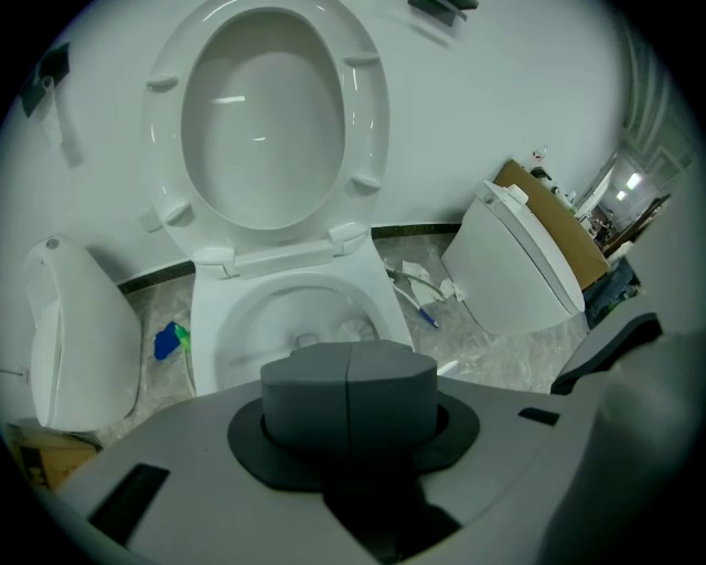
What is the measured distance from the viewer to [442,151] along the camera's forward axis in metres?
0.569

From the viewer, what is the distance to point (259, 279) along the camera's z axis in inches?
11.22

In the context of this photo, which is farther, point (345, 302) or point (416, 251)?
point (416, 251)

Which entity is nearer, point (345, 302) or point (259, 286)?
point (259, 286)

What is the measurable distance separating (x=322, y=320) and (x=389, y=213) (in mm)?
665

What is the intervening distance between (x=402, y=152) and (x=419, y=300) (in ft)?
2.159

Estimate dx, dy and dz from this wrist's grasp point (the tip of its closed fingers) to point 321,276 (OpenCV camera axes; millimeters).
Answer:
(-67, -69, 208)

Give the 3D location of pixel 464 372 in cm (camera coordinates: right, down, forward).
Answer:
(51.0, 39.7, 61.5)

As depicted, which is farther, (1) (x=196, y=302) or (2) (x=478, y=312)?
(2) (x=478, y=312)

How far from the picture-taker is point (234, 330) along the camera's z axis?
0.258 m

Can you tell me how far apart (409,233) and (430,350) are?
0.693 metres

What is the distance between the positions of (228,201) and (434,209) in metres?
0.997

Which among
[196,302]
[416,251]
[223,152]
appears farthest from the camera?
[416,251]

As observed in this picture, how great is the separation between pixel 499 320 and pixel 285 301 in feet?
2.992

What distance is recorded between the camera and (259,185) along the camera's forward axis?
0.227m

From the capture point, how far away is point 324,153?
8.83 inches

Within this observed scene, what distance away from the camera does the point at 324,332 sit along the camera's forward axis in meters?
0.461

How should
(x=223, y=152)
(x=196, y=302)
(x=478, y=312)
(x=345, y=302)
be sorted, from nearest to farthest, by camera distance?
(x=223, y=152), (x=196, y=302), (x=345, y=302), (x=478, y=312)

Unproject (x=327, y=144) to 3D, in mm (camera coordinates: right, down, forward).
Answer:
(-38, -219, 212)

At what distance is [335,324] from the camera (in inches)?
16.96

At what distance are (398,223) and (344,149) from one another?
0.780 meters

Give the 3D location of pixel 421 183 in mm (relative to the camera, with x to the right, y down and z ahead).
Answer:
(342, -493, 704)

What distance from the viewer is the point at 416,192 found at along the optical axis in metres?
0.743

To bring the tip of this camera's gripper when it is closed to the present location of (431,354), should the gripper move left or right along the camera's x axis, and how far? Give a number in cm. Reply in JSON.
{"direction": "right", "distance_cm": 33.5}

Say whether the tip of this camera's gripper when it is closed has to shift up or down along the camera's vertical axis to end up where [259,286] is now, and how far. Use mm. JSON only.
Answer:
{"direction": "up", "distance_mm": 50}

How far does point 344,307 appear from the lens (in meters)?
0.381

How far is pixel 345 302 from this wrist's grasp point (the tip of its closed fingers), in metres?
0.261
